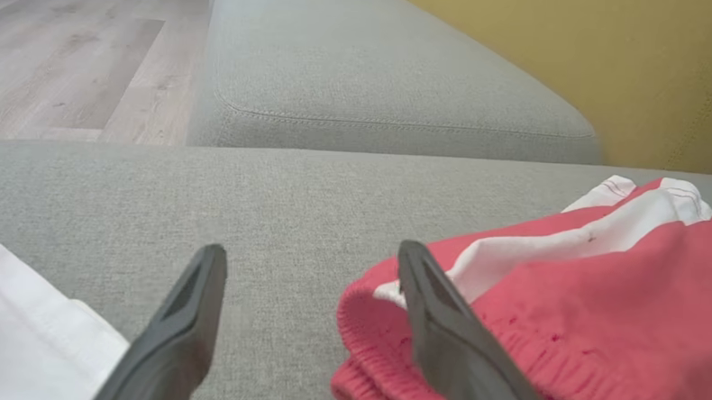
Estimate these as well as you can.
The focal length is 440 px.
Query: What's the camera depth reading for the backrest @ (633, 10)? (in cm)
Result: 66.6 centimetres
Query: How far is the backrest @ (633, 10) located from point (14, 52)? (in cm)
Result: 175.9 centimetres
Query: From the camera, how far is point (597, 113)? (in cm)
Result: 71.1 centimetres
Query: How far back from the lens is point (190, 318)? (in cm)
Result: 7.6 centimetres
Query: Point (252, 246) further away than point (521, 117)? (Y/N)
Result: N
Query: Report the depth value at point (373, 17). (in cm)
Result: 88.4 centimetres
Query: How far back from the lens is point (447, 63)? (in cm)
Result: 67.8 centimetres
